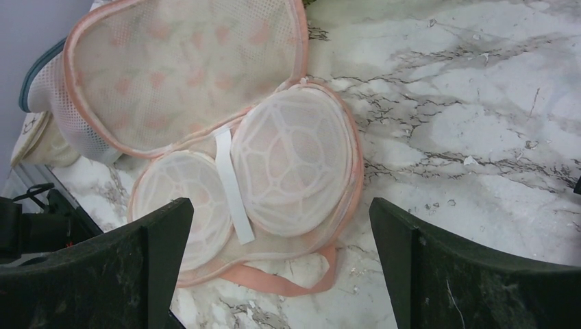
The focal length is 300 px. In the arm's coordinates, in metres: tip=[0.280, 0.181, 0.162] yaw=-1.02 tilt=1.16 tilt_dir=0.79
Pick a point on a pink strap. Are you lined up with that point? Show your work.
Pink strap: pixel (265, 282)
Spot straight below the gripper: (348, 214)
Offset right in the image: about -0.104 m
Offset up in the image: about -0.066 m
Image right, in the arm's axes = (cos(yaw), sin(yaw)) = (cos(-1.02), sin(-1.02)) = (0.523, -0.852)
Image up, in the arm's axes = (-sin(yaw), cos(yaw)) = (0.852, 0.523)
Move = offset right * image right + offset up * image up = -0.104 * (0.523, -0.852) + (-0.066) * (0.852, 0.523) = (-0.111, 0.054) m
Goal = tip + move = (0.280, 0.181) + (-0.111, 0.054) = (0.169, 0.235) m
Length of the move = sqrt((-0.111)^2 + 0.054^2) = 0.123 m
Lined up (within 0.02 m)? 0.123 >= 0.02, so no
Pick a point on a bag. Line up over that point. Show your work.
Bag: pixel (190, 89)
Spot straight below the gripper: (348, 214)
Offset right in the image: about -0.193 m
Offset up in the image: about 0.160 m
Image right, in the arm's axes = (cos(yaw), sin(yaw)) = (cos(-1.02), sin(-1.02)) = (0.523, -0.852)
Image up, in the arm's axes = (-sin(yaw), cos(yaw)) = (0.852, 0.523)
Move = offset right * image right + offset up * image up = -0.193 * (0.523, -0.852) + 0.160 * (0.852, 0.523) = (0.035, 0.248) m
Goal = tip + move = (0.280, 0.181) + (0.035, 0.248) = (0.315, 0.429) m
Length of the move = sqrt(0.035^2 + 0.248^2) = 0.250 m
Lined up already (within 0.02 m)? 0.250 >= 0.02, so no
